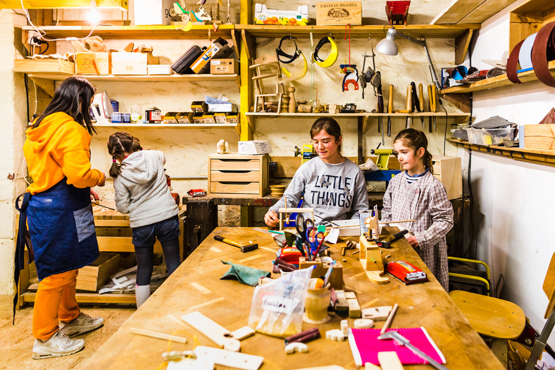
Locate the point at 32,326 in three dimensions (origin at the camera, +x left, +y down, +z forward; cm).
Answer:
(164, 95, 248)

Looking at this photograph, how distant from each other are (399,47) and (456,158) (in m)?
1.24

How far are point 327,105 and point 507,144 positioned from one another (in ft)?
5.01

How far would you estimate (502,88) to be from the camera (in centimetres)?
283

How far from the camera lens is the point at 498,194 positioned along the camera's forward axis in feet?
9.33

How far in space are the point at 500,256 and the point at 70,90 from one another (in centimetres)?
322

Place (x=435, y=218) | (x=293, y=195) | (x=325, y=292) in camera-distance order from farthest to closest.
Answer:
(x=293, y=195) > (x=435, y=218) > (x=325, y=292)

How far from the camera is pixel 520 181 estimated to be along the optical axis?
2502 millimetres

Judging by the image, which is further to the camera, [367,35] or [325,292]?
[367,35]

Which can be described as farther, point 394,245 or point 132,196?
point 132,196

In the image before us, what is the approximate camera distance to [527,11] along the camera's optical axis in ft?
8.16

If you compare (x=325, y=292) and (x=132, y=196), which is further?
(x=132, y=196)

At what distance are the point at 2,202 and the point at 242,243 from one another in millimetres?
2729

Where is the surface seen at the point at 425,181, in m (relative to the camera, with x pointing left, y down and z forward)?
(-0.89, -0.02, 2.22)

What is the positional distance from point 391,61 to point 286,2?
3.77ft

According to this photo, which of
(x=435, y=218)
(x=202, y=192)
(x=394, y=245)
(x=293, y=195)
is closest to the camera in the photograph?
(x=394, y=245)

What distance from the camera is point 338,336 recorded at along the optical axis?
98 centimetres

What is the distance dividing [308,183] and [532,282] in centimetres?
156

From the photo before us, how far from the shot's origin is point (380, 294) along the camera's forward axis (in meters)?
1.24

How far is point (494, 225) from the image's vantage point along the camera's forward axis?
2.90 m

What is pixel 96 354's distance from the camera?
0.92 m

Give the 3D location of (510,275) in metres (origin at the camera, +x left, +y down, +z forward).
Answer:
(-1.66, 0.65, 2.65)

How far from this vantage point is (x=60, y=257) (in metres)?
2.32
